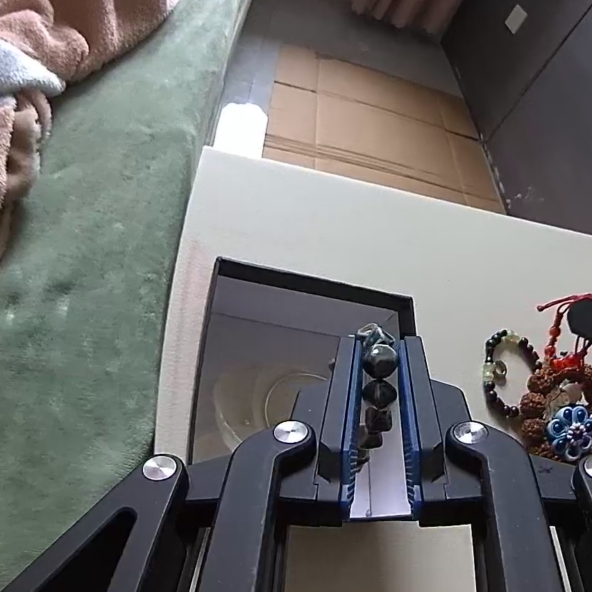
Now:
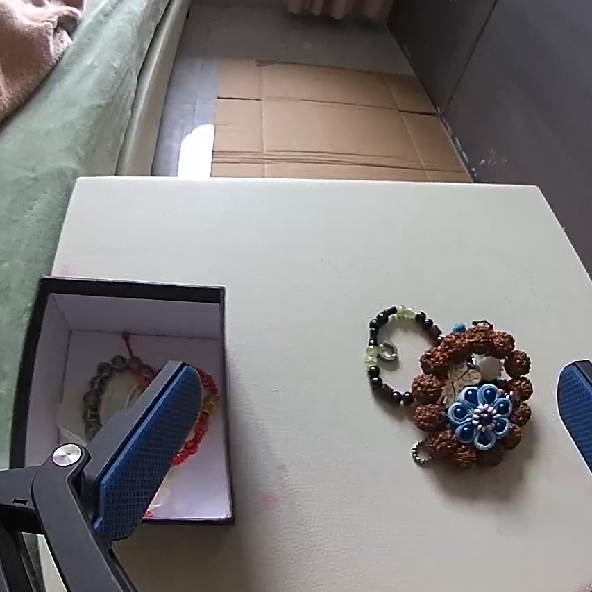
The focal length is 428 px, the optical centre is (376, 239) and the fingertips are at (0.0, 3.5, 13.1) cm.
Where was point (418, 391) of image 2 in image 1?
[529, 406]
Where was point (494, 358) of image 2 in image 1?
[578, 385]
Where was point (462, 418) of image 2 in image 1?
[559, 432]
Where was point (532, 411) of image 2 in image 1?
out of view
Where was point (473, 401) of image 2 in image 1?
[569, 419]
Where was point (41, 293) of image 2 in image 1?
[213, 273]
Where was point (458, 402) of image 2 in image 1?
[557, 418]
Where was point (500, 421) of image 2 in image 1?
[586, 438]
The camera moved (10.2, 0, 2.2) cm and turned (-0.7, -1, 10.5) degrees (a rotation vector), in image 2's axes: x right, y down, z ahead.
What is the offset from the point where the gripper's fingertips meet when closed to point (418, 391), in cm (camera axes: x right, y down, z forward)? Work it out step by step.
Match in image 1: (529, 406)
Lens distortion: too large to triangulate
Depth by eye ≈ 23.7 cm
Right of the camera ≈ 2.5 cm
Down from the camera ≈ 8.8 cm
Offset = (right, down, depth) - fingertips = (2.5, 8.8, 23.7) - (0.0, 3.5, 13.1) = (2.5, 5.3, 10.6) cm
Is that point where the fingertips would close? no
